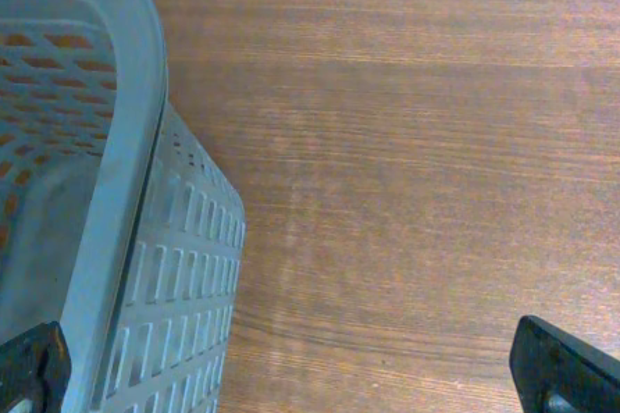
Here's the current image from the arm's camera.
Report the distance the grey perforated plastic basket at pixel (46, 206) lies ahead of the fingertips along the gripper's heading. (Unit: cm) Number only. 32.5
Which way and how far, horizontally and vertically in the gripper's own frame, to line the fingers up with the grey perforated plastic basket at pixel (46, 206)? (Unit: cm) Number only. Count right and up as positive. (-25.0, -14.7)
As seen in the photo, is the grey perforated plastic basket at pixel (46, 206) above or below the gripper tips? above
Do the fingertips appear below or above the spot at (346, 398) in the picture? above
